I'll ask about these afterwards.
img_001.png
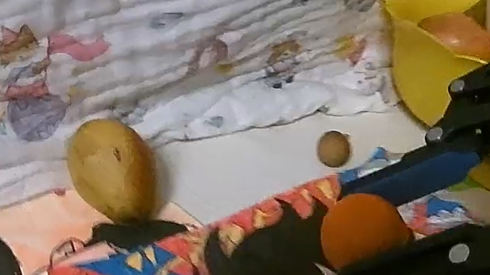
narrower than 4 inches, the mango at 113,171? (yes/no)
Yes
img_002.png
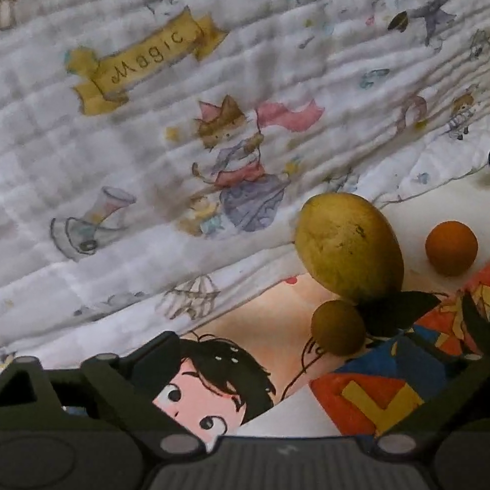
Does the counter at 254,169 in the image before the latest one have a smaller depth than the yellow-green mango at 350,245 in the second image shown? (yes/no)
No
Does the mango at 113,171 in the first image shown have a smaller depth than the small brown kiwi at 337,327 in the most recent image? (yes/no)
No
